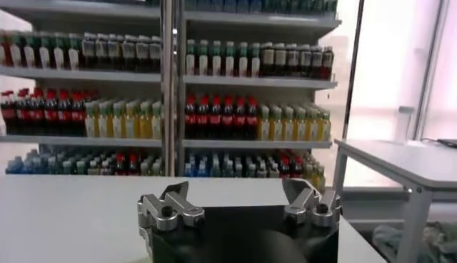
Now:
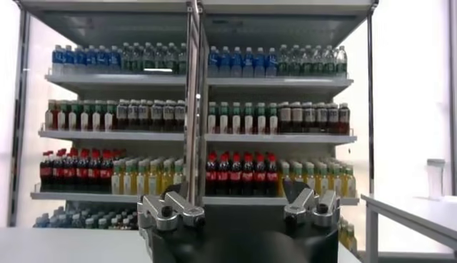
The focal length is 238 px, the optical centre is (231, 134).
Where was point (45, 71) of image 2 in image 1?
out of view
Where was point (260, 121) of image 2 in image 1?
[242, 62]
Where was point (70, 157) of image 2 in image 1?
[35, 98]
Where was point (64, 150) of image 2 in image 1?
[27, 90]
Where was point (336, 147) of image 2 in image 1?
[316, 92]
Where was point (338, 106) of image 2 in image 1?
[322, 49]
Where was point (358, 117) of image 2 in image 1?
[340, 62]
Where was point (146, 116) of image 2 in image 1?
[116, 53]
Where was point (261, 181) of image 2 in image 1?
[241, 125]
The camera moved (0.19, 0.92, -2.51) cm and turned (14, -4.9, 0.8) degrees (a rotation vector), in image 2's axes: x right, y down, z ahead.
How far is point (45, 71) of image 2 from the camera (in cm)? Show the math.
Same point in image 1: out of view, so can't triangulate
Estimated depth ≈ 202.3 cm
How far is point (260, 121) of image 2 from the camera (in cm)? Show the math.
Same point in image 1: (242, 62)
Lens distortion: small
With the camera's turn undone = (242, 62) rotated by (-14, 4.9, -0.8) degrees = (261, 122)
Parallax in x = 261 − 260 = 1 px, too small to triangulate
Estimated depth ≈ 137.0 cm
